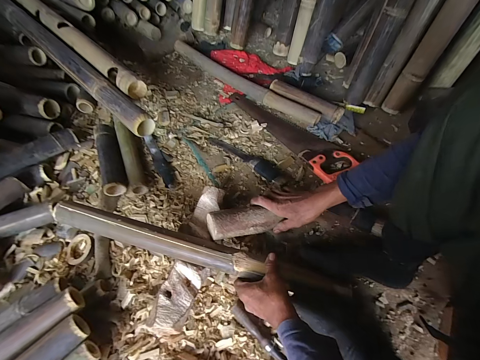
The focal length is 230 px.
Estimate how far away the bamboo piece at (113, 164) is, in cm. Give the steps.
Edges: (104, 124), (116, 196)
Real span parallel to the image plane ≈ 22.4 cm
Span in pixels = √((116 - 104)² + (196 - 124)²) = 73 px
Depth = focal length · real span / span in pixels = 230 · 22.4 / 73 = 70.6 cm
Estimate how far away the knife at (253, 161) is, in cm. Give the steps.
Edges: (210, 137), (281, 184)
Real span parallel to the image plane ≈ 26.5 cm
Span in pixels = √((281 - 210)² + (184 - 137)²) = 85 px
Depth = focal length · real span / span in pixels = 230 · 26.5 / 85 = 71.7 cm
